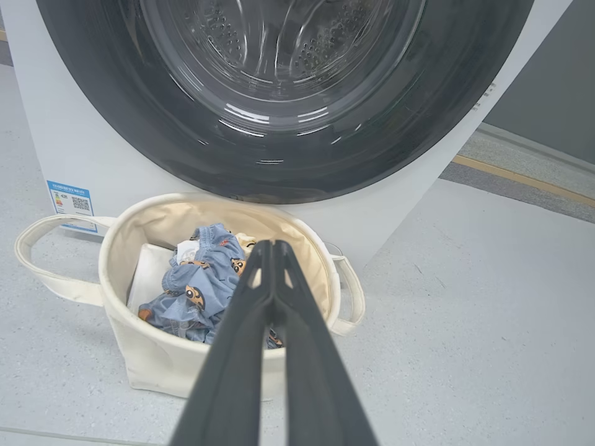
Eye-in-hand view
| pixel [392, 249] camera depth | 91.7 cm. |
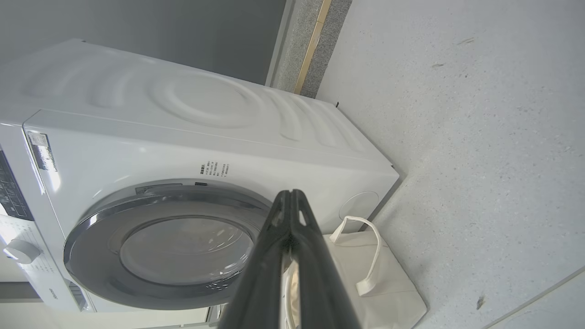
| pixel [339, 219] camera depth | 64.0 cm. |
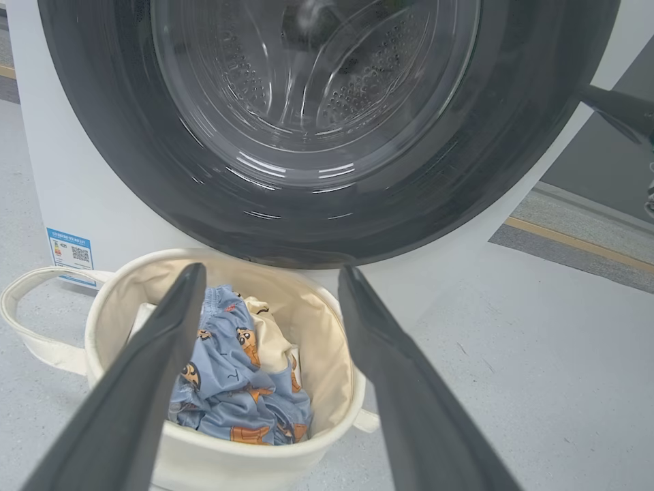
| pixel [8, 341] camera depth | 45.1 cm. |
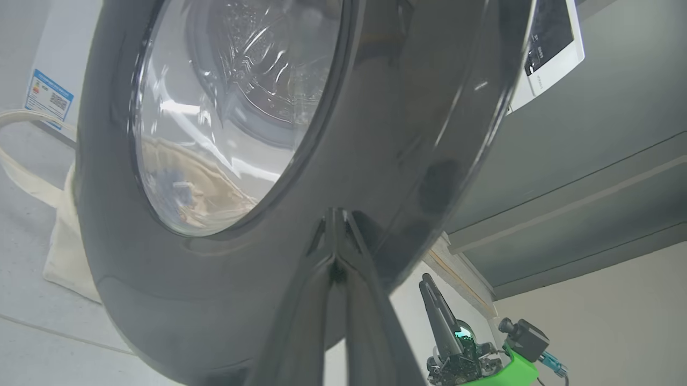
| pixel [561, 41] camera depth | 47.0 cm. |
